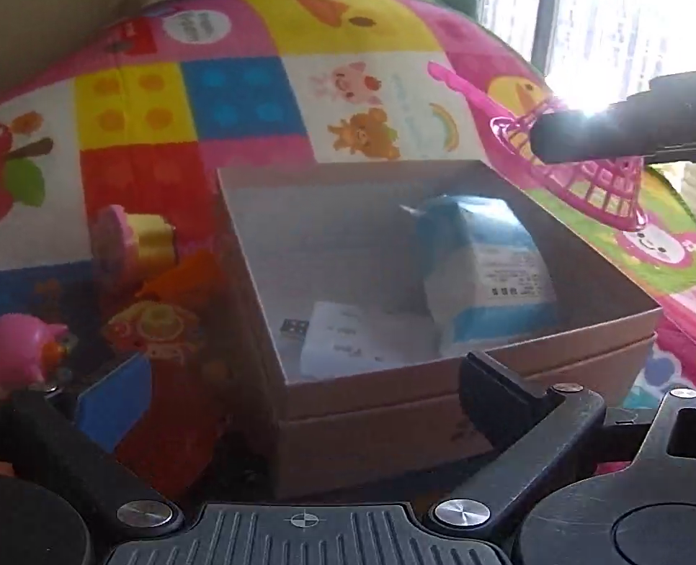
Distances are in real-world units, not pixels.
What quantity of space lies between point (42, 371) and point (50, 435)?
0.180 m

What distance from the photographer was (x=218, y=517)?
0.206ft

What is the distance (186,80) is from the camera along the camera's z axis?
0.439m

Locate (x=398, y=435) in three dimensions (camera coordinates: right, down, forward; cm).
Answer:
(2.0, 6.0, 20.5)

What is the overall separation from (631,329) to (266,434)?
0.178 metres

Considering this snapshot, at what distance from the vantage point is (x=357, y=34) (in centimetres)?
54.0

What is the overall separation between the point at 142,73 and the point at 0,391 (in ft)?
1.053

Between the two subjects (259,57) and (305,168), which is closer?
(305,168)

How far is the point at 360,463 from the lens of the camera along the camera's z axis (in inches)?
8.28

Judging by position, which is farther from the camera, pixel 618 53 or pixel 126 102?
pixel 618 53

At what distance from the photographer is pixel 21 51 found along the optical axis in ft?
2.857

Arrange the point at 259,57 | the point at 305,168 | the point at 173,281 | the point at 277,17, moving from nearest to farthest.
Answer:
the point at 173,281 → the point at 305,168 → the point at 259,57 → the point at 277,17

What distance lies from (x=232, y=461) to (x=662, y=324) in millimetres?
308

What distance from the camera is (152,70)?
0.432m

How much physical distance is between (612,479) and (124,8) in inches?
44.79

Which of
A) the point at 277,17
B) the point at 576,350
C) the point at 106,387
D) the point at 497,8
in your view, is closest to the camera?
the point at 106,387

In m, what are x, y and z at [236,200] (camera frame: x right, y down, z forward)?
(-0.069, -0.051, 0.329)

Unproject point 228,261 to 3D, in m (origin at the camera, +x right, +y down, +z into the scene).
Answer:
(-0.062, -0.010, 0.276)

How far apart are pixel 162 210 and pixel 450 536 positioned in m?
0.363

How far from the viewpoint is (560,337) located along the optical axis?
0.214 metres

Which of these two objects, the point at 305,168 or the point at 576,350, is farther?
the point at 305,168

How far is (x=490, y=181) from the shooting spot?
0.368m

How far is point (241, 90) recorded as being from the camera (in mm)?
455
